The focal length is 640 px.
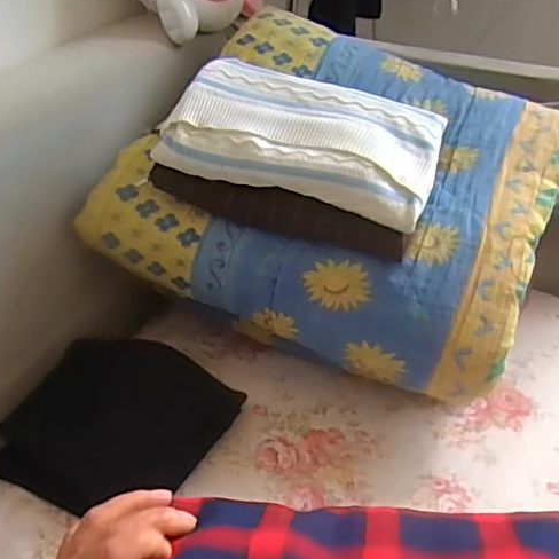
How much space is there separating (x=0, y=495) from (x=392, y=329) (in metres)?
0.461

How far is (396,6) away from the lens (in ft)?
5.340

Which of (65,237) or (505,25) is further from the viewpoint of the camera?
(505,25)

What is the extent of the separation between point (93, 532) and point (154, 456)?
1.481ft

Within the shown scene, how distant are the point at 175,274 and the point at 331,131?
0.246 metres

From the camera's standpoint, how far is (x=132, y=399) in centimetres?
80.1

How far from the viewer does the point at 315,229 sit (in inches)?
27.24

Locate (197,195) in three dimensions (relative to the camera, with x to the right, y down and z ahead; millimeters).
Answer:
(-92, -95, 723)

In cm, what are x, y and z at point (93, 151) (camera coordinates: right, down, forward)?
(-24.4, -16.7, 84.0)

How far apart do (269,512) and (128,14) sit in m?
0.888

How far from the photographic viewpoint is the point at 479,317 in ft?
2.176

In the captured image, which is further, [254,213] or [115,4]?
[115,4]

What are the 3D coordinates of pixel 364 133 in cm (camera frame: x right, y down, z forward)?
(9.3, -15.9, 69.5)

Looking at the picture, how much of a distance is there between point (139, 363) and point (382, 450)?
316 mm

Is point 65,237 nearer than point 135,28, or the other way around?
point 65,237

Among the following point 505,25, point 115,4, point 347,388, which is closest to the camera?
point 347,388

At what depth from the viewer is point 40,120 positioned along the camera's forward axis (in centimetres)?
75.9

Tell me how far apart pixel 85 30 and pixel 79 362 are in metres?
0.542

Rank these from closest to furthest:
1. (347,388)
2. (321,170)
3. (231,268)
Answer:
(321,170) < (231,268) < (347,388)

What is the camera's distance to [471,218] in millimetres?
717

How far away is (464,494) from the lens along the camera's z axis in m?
0.667

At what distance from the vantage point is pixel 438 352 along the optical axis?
0.669 metres

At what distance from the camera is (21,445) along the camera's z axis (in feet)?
2.398
